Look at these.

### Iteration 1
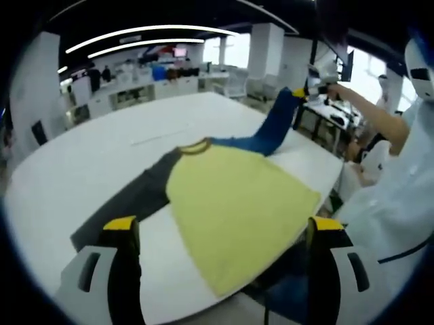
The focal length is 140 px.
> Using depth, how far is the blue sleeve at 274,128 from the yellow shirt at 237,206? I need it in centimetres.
32.6
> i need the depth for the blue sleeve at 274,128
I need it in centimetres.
50.2
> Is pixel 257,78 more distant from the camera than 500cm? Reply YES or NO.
NO

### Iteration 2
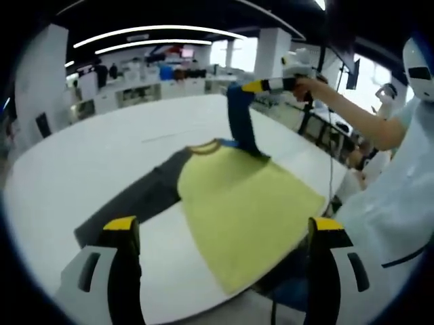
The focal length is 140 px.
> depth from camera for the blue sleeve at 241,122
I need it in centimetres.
39.3
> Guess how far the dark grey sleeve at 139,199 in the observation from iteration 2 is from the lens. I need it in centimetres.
30.5
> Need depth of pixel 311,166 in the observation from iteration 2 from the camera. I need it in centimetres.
49.0
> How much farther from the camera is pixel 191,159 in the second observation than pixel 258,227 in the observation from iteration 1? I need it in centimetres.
17.0
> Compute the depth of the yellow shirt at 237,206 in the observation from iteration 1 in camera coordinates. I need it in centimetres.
32.5
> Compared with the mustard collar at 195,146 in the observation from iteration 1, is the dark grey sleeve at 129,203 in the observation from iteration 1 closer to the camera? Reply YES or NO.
YES
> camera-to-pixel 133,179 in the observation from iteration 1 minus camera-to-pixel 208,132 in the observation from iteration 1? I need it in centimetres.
-24.4
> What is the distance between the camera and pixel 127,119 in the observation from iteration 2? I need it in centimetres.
68.4
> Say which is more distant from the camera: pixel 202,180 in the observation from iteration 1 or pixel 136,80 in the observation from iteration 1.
pixel 136,80 in the observation from iteration 1
